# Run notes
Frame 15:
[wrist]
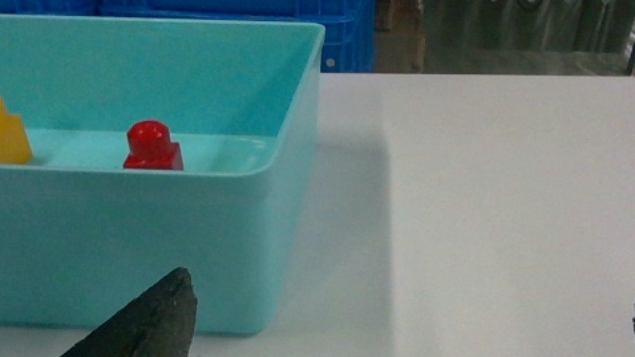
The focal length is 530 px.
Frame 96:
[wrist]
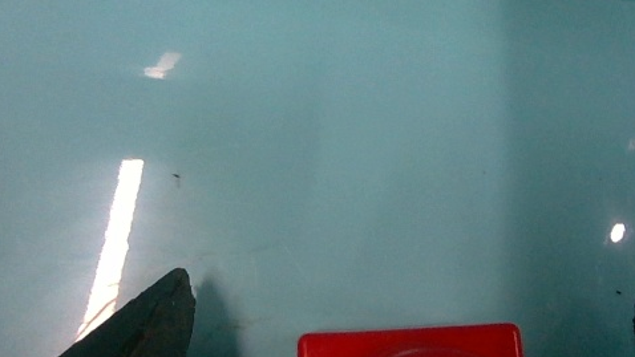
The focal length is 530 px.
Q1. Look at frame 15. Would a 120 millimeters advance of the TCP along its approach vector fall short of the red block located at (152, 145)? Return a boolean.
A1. true

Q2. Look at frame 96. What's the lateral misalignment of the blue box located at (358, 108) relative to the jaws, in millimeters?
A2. Roughly 11 millimeters left.

